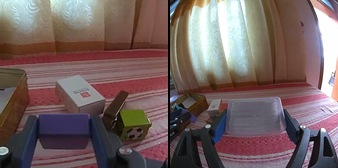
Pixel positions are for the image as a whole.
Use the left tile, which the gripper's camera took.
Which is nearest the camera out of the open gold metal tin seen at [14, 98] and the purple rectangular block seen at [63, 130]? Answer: The purple rectangular block.
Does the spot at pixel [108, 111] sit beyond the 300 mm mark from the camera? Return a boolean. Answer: False
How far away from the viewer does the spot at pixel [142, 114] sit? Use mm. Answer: 214 mm.
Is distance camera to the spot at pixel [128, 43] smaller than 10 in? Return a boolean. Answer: False
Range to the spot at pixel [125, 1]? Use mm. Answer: 444 mm.
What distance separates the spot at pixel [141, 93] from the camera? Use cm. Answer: 31.5 cm.
